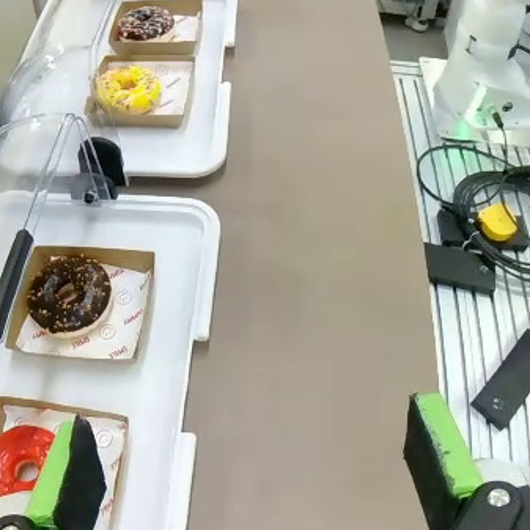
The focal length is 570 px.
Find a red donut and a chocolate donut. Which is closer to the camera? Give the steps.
Red donut: at (24, 444), depth ≈ 50.0 cm
Chocolate donut: at (69, 293), depth ≈ 60.0 cm
Compare the depths: 50.0 < 60.0
Closer to the camera: red donut
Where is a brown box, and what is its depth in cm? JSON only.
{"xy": [181, 7], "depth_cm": 91.7}
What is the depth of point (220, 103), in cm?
76.0
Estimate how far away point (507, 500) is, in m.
0.09
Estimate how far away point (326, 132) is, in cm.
76.4
